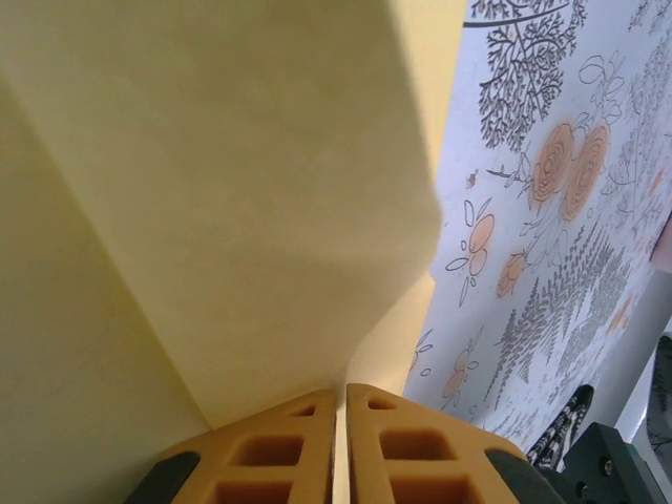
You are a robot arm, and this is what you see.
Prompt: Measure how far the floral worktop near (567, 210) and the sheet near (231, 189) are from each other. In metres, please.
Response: 0.155 m.

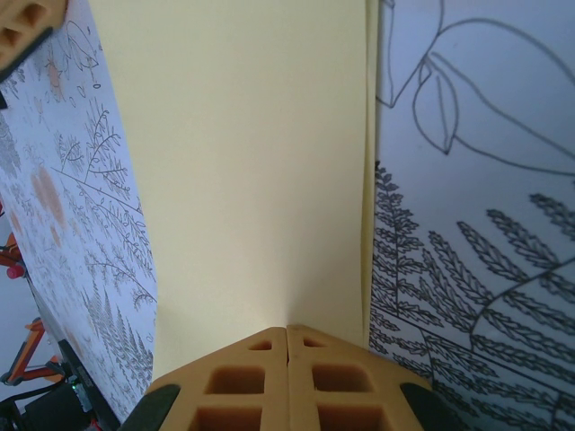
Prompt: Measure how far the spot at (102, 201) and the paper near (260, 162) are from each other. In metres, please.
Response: 0.126 m.

